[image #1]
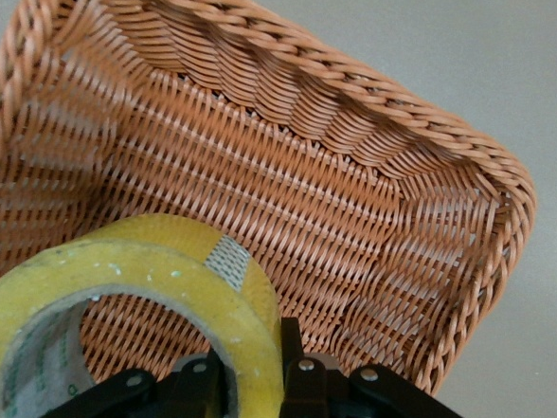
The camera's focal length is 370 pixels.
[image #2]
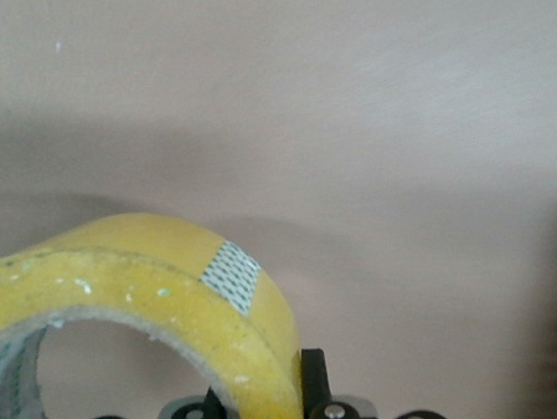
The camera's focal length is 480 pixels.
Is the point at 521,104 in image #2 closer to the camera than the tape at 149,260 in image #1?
no
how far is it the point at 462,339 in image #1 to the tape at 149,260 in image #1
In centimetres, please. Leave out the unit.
15.8
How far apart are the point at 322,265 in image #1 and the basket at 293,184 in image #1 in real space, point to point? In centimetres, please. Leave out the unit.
5.5
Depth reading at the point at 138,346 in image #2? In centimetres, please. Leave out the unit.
23.1
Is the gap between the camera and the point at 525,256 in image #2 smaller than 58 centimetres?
yes
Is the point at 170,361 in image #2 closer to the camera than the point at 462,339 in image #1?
no
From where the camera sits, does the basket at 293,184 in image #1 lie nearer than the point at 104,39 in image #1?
no
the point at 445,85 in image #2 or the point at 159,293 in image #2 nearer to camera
point at 159,293 in image #2
